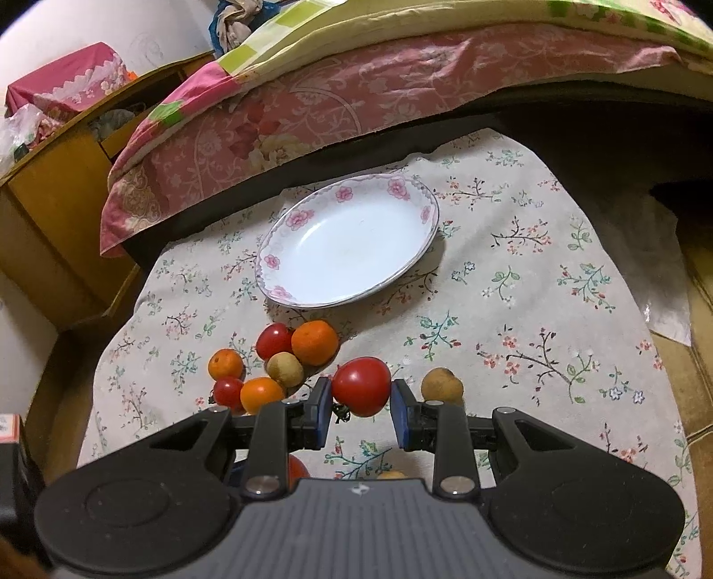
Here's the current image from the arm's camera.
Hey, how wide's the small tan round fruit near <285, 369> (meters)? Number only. 0.031
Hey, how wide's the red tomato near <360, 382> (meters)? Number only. 0.026
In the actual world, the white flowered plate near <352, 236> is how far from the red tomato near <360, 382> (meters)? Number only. 0.224
